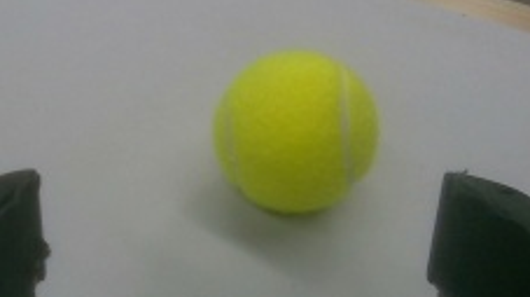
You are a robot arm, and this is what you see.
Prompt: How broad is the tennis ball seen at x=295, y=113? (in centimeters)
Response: 6.0 cm

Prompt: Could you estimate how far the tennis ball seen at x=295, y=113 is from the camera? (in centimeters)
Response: 18.8 cm

